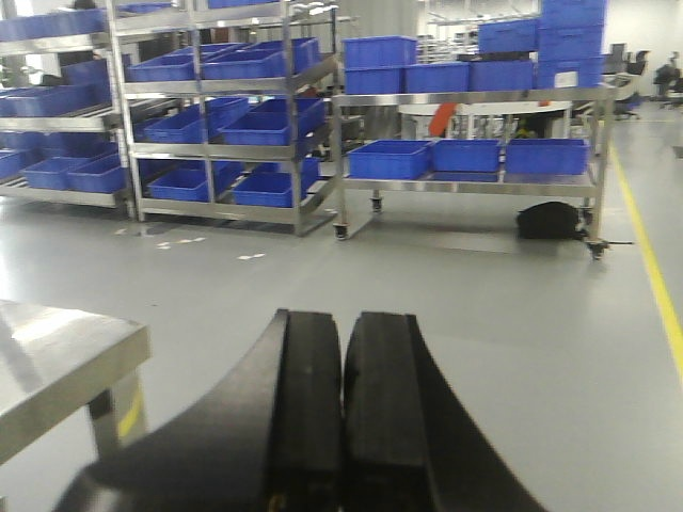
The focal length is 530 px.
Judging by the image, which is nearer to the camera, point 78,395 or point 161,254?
point 78,395

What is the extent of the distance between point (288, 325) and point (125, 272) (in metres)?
2.842

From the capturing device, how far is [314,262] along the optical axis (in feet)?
8.998

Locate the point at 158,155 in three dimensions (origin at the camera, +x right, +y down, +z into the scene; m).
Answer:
(-1.082, -0.486, 3.385)

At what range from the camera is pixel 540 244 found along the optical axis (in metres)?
2.848

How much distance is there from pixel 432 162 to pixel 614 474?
210.8 cm

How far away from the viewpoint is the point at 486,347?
1.887 m

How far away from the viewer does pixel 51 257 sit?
9.836 feet

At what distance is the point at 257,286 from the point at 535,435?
140.3 centimetres

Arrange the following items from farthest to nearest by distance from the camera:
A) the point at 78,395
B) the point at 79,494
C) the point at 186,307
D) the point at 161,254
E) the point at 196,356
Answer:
the point at 161,254 → the point at 186,307 → the point at 196,356 → the point at 78,395 → the point at 79,494

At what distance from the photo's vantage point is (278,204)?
3.174 m

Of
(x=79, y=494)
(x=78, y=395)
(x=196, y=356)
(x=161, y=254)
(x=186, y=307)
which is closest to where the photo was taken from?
(x=79, y=494)

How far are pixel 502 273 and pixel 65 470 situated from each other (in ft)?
6.330

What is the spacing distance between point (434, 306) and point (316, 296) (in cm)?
52.4

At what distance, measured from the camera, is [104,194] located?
11.763 ft

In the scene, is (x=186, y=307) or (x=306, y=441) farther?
(x=186, y=307)

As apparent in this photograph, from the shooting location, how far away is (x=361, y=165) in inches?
117.82

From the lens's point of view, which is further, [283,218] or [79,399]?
[283,218]

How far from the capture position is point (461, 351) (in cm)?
186.2

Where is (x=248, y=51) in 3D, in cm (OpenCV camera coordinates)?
(-47.3, -106.6, 314.4)

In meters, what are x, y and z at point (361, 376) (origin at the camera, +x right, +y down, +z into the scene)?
(0.006, 0.025, 0.090)

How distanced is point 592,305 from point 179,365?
1632 mm

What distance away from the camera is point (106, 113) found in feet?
11.426
